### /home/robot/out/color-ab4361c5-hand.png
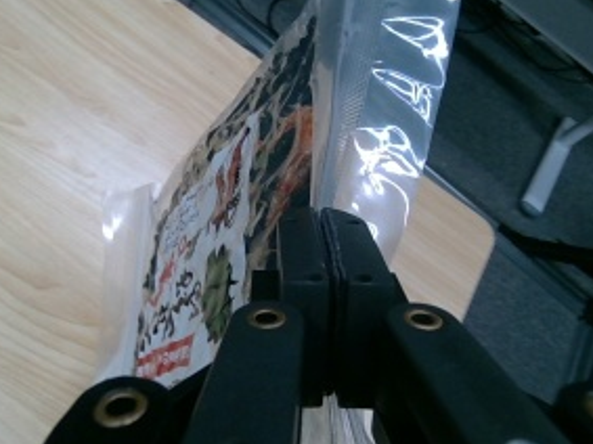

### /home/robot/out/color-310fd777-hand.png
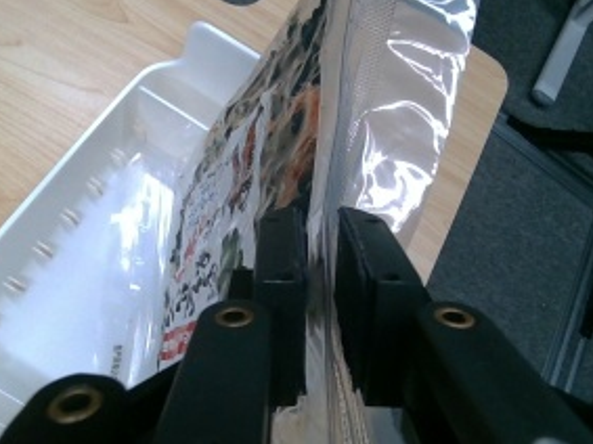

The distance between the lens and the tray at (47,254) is 267 millimeters.
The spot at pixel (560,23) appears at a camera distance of 1354 millimeters.
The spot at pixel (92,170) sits 277 millimeters from the camera.
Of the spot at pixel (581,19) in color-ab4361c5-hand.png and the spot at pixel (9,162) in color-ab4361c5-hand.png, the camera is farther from the spot at pixel (581,19) in color-ab4361c5-hand.png.
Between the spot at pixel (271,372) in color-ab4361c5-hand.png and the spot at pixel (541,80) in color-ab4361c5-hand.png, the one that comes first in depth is the spot at pixel (271,372) in color-ab4361c5-hand.png.
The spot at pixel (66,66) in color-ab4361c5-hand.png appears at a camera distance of 451 millimeters.
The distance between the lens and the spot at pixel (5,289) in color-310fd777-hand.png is 249 millimeters.
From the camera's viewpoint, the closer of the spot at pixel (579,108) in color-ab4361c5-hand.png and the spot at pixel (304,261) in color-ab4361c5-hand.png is the spot at pixel (304,261) in color-ab4361c5-hand.png.
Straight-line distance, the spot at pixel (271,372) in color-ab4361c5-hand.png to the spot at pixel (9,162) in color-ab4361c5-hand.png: 426 millimeters.
